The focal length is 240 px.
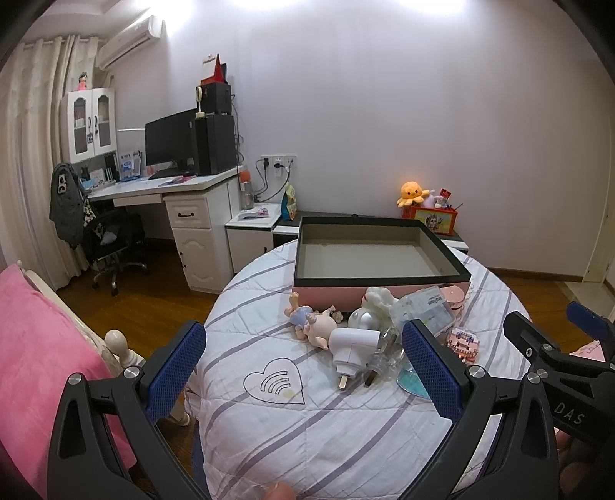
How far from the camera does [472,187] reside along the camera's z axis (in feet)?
4.291

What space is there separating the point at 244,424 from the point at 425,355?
0.198 meters

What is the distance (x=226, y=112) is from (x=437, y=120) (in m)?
1.368

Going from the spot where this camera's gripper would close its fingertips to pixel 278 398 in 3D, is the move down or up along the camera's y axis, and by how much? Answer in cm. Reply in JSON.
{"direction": "down", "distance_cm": 11.7}

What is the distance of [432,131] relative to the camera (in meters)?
1.214

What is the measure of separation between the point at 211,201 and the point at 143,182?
2.430ft

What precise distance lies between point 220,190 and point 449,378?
1.391 m

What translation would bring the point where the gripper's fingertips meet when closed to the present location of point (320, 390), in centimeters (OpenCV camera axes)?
(2.1, 11.1, 9.1)

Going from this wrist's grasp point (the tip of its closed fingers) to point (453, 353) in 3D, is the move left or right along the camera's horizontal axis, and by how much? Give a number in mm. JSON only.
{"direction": "right", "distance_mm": 61}

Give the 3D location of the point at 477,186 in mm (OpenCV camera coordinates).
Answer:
(1259, -473, 1295)

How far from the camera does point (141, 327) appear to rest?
1.163 metres

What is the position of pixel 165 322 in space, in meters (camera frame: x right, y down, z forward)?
(-0.816, 0.420, 1.218)

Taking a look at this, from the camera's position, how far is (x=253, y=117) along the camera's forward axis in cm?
139.4

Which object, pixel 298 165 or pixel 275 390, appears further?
pixel 298 165

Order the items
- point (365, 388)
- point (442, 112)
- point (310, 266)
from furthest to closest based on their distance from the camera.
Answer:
point (442, 112), point (310, 266), point (365, 388)

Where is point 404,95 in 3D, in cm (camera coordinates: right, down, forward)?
(65.4, -99.5, 114.8)

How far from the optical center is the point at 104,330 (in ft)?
3.520

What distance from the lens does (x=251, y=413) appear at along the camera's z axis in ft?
0.651

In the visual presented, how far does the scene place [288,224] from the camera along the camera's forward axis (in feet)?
4.700

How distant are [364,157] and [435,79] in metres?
0.776

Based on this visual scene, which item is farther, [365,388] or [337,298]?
[337,298]

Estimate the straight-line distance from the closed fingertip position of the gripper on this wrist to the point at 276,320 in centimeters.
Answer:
20.1

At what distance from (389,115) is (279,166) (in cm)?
81.2

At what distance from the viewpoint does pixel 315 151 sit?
4.738ft

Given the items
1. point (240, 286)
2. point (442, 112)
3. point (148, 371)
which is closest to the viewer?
point (148, 371)

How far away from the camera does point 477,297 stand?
0.335 meters

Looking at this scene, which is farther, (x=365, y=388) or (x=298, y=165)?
(x=298, y=165)
